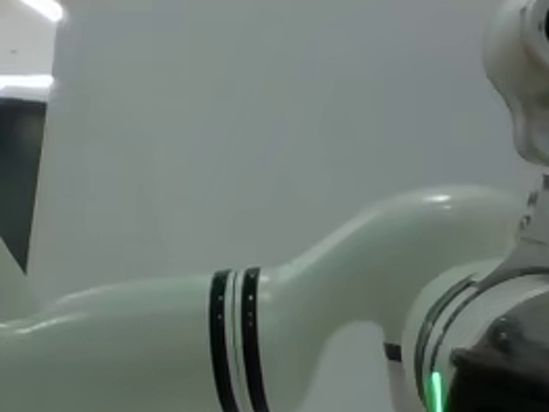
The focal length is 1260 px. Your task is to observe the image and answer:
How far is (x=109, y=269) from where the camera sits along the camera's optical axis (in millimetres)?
826

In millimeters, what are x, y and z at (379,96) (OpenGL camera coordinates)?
(66, 69, -814)

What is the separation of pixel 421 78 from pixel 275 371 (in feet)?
1.21

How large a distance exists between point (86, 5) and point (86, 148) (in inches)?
3.78

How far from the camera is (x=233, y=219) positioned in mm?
818

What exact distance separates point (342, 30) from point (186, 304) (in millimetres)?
369

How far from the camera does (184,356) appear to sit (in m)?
0.49

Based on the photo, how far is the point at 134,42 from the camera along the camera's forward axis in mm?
842

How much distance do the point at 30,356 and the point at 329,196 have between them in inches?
13.71

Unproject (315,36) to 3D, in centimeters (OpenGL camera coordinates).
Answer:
(2.6, 10.8, -82.5)

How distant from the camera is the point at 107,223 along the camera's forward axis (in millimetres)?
830

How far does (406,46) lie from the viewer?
81.6 cm

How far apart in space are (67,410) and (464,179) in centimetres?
37.7

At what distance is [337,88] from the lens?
0.82 meters

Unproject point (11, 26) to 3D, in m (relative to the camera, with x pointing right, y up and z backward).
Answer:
(-0.885, 0.603, -4.270)

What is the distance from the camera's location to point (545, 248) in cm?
41.8

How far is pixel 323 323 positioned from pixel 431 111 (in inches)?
13.63

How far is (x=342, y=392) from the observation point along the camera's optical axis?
31.56 inches
